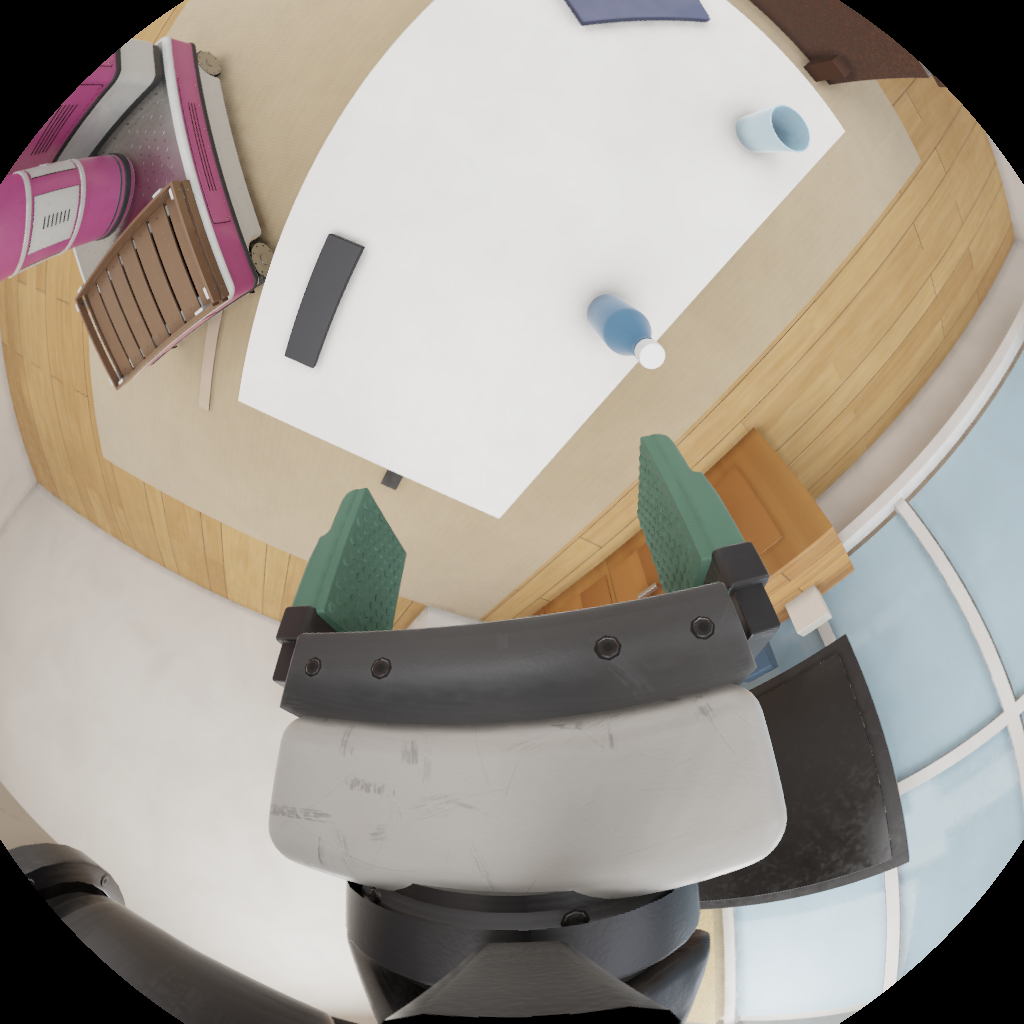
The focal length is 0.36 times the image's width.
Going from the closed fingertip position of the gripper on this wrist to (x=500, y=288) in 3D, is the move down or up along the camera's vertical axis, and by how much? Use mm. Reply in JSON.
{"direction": "up", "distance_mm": 292}

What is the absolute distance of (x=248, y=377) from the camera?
47.3 cm

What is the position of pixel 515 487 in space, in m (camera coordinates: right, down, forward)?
(0.006, -0.044, 0.664)

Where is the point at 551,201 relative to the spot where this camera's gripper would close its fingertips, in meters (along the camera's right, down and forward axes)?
(0.050, -0.382, 0.207)

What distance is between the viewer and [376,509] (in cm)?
12.7

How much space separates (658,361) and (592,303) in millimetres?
170

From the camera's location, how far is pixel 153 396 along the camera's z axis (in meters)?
0.864

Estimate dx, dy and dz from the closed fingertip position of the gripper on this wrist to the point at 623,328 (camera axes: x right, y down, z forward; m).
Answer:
(0.121, -0.194, 0.217)

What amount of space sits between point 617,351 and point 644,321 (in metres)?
0.048

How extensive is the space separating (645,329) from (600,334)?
0.221 feet

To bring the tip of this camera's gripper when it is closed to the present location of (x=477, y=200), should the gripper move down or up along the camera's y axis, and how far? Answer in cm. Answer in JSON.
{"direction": "up", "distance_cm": 38.1}

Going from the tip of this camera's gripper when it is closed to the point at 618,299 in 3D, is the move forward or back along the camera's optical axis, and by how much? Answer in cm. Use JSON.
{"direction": "forward", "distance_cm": 26.4}

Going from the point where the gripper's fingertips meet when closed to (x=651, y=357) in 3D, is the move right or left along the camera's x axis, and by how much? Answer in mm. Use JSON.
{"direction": "right", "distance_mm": 137}

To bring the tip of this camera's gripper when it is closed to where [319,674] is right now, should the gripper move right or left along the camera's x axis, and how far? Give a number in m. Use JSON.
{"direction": "left", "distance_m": 0.039}

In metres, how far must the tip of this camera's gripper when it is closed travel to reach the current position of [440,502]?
1.193

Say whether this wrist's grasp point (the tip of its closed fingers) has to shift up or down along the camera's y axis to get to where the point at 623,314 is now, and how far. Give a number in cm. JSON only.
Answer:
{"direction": "up", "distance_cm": 21.5}

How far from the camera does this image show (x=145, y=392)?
33.22 inches

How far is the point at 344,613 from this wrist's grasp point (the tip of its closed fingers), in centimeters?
6.8

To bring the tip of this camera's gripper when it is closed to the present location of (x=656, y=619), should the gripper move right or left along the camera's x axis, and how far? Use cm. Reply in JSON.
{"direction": "right", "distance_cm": 2.7}

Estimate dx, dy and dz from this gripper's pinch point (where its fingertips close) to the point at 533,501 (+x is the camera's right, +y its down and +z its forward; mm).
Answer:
(78, -34, 1175)
